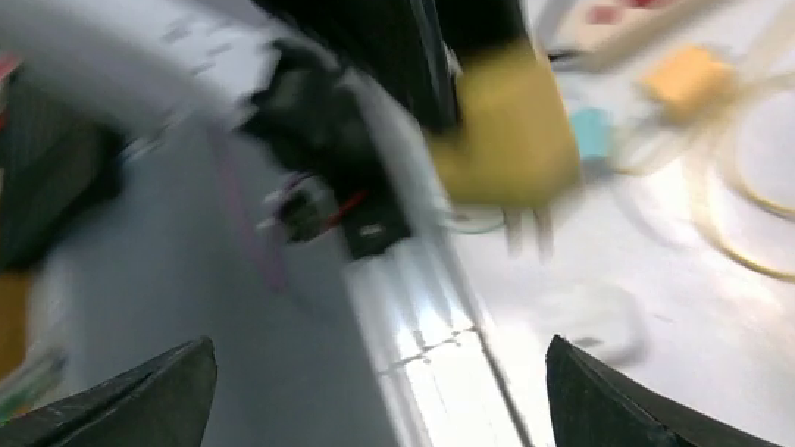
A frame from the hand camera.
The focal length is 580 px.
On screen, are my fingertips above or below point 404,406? Above.
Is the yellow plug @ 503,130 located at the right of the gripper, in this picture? Yes.
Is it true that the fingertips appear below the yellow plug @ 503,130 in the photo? Yes.
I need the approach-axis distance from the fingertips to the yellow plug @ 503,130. 0.05 m.
